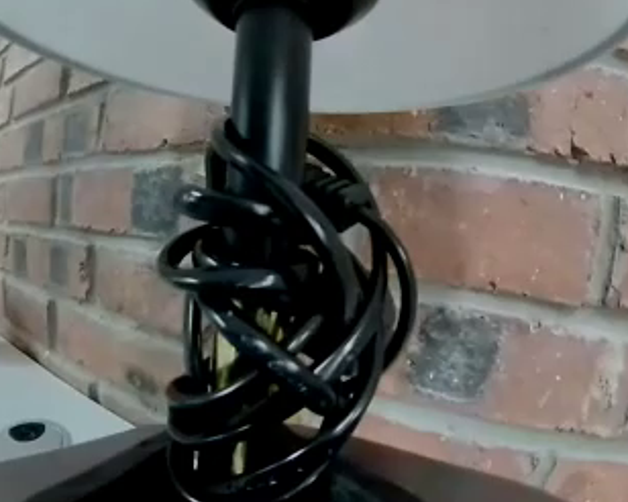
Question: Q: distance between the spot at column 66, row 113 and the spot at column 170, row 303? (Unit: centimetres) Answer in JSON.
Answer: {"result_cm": 19.7}

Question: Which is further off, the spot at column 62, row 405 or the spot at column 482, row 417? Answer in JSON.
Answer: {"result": "spot at column 62, row 405"}

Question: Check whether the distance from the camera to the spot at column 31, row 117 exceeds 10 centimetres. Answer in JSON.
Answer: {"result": true}

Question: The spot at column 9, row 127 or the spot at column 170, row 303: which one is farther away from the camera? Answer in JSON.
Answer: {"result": "spot at column 9, row 127"}

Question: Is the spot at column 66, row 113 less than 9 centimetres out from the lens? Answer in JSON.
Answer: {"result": false}

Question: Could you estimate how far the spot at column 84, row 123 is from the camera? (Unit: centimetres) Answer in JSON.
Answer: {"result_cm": 19.0}

